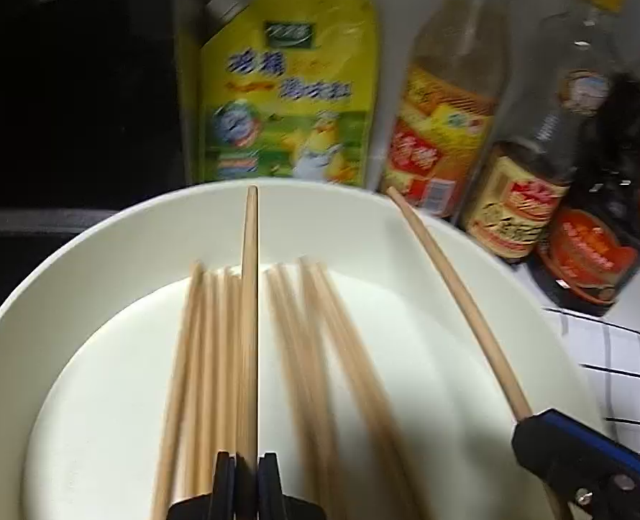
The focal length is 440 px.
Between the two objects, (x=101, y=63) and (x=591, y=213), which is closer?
(x=101, y=63)

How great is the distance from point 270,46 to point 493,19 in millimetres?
153

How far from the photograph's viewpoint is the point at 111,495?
0.526 feet

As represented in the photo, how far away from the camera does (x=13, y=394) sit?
160 millimetres

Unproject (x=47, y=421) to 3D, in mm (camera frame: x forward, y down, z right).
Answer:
(177, 76, -135)

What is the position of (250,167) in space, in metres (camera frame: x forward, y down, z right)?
(0.329, -0.071, -0.050)

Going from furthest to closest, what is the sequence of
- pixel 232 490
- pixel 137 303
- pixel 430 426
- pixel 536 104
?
1. pixel 536 104
2. pixel 137 303
3. pixel 430 426
4. pixel 232 490

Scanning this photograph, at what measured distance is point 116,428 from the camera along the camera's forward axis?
183 mm

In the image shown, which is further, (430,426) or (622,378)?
(622,378)

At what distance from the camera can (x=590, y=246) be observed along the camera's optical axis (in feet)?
0.954

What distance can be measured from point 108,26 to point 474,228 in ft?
0.937

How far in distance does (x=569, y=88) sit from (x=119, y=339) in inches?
12.13

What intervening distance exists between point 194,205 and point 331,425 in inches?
5.30

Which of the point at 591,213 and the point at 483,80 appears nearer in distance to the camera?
the point at 483,80

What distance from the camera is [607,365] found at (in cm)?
28.6

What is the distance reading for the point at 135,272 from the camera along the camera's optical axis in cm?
22.6

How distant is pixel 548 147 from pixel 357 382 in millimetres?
207

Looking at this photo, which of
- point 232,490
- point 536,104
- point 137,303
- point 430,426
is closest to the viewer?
point 232,490

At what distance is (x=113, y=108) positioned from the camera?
25.3cm

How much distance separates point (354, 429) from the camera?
205 mm

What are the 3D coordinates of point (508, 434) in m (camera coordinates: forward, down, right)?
(0.218, 0.090, 0.110)

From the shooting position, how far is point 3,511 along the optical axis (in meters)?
0.131

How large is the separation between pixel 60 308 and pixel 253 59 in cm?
21.3
